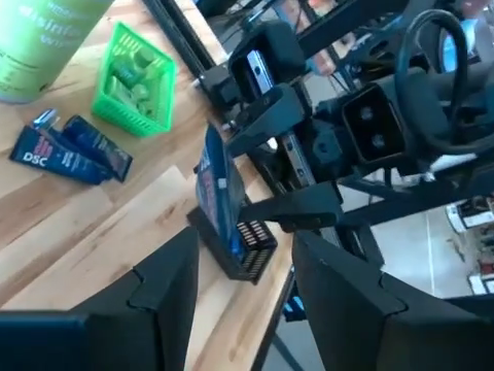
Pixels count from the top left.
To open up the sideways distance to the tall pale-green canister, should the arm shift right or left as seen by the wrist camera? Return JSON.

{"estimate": "right"}

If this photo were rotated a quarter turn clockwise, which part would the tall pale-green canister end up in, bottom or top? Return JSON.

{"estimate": "top"}

